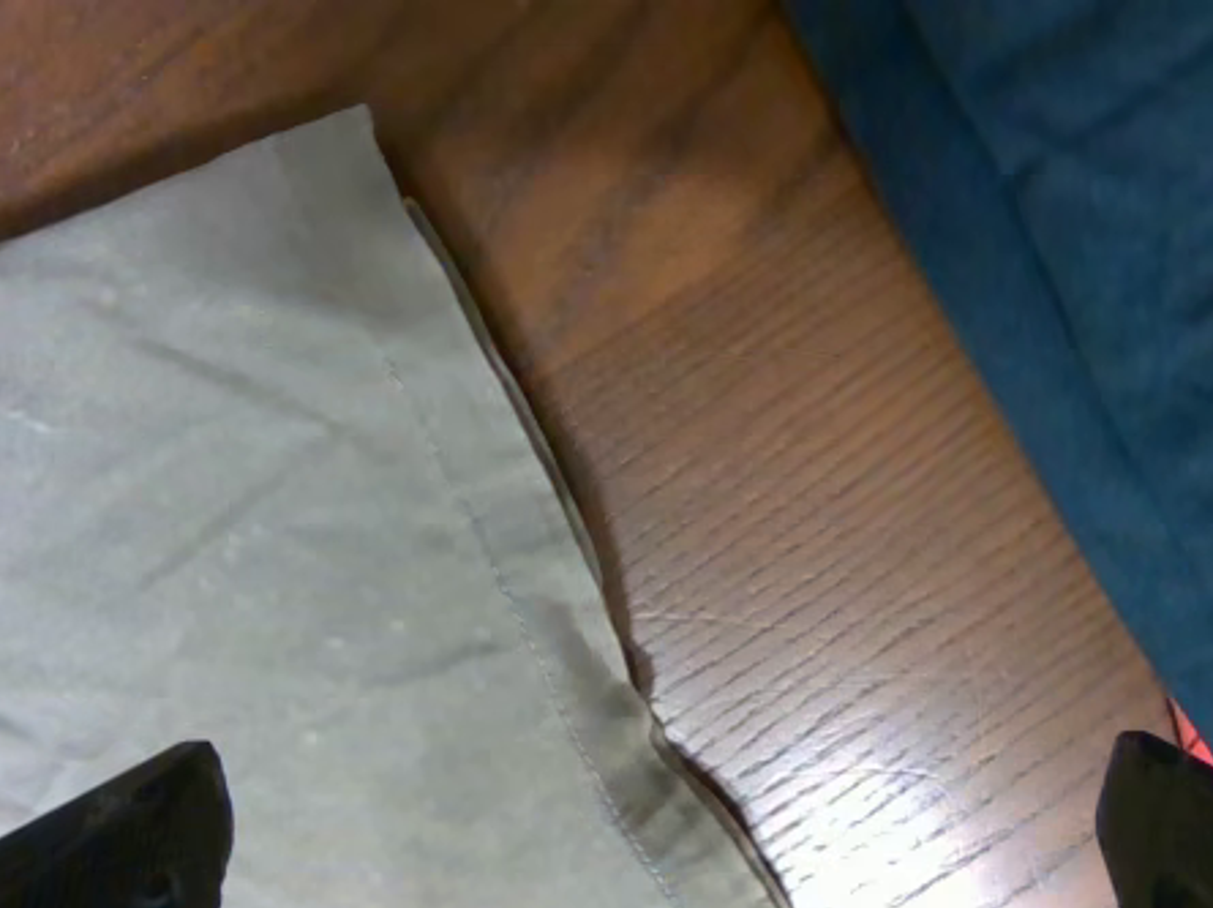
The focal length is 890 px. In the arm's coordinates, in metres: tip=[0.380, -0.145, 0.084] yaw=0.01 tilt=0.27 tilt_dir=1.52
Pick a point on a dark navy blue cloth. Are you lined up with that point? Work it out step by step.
Dark navy blue cloth: at (1206, 186)
Where the gripper would land: (652, 580)
Gap right in the picture ≈ 0.100 m
Gap up in the picture ≈ 0.079 m
Picture right, in the arm's axes = (cos(yaw), sin(yaw)) = (cos(0.01), sin(0.01)) = (1.000, 0.010)
Picture up, in the arm's axes = (-sin(yaw), cos(yaw)) = (-0.010, 1.000)
Move = gap right × picture right + gap up × picture up = 0.100 × (1.000, 0.010) + 0.079 × (-0.010, 1.000) = (0.099, 0.080) m
Target = tip + move = (0.380, -0.145) + (0.099, 0.080) = (0.479, -0.065) m
Distance to move = √(0.099² + 0.080²) = 0.127 m
Lined up (within 0.02 m)? 0.127 ≥ 0.02, so no
